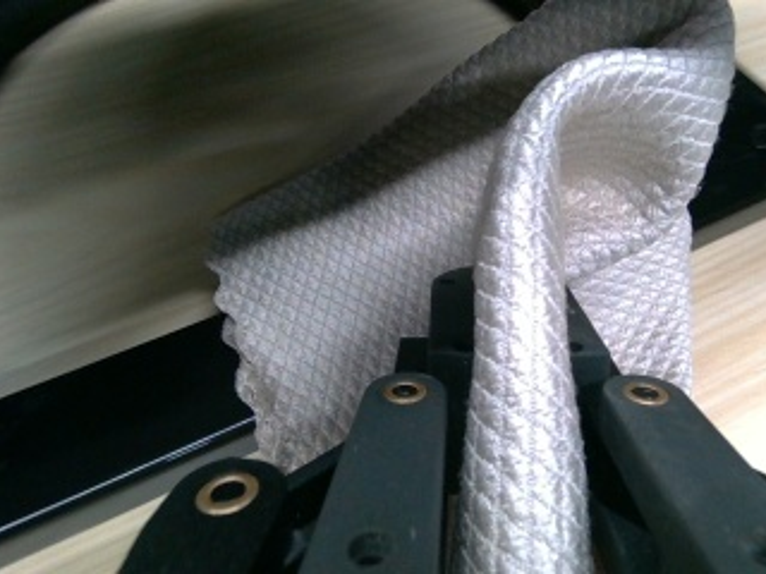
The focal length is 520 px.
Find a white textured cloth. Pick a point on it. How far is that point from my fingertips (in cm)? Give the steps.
Where the fingertips would meet: pixel (493, 321), depth ≈ 11.4 cm
White textured cloth: pixel (530, 180), depth ≈ 8.6 cm
Forward = object depth − fingertip depth = 8.6 − 11.4 = -2.8 cm
Right of the fingertips ≈ 0.4 cm
Down from the fingertips ≈ -2.5 cm
Straight-line distance = √(forward² + right² + down²) = √((-2.8)² + 0.4² + (-2.5)²) = 3.8 cm
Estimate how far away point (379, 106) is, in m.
0.167
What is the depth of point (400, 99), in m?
0.169
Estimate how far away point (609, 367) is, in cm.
8.0
